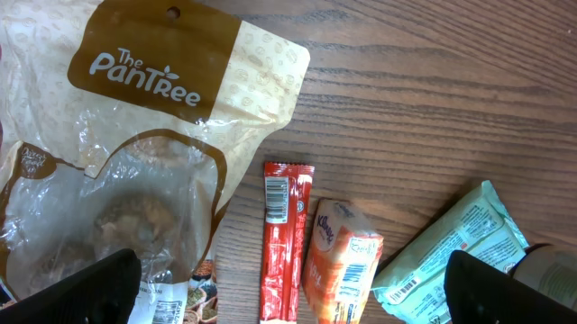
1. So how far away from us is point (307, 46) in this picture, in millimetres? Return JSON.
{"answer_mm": 186}
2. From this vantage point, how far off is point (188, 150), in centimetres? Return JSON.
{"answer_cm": 15.9}
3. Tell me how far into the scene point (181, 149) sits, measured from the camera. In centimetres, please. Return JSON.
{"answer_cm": 15.9}
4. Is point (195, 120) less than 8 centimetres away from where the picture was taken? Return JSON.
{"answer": false}
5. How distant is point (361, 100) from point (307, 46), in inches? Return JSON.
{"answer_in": 2.0}
